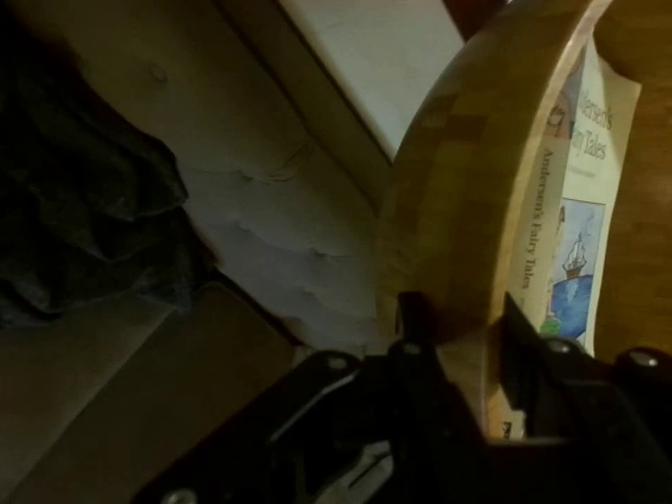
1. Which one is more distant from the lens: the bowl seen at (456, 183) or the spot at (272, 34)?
the spot at (272, 34)
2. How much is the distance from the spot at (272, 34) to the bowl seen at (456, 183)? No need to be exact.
537 millimetres
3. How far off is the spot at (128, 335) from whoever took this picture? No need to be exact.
841 millimetres
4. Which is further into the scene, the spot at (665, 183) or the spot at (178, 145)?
the spot at (178, 145)
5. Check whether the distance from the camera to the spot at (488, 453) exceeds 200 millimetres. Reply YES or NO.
NO
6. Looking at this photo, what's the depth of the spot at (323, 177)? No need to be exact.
680 millimetres
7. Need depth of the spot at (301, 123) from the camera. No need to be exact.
655 millimetres
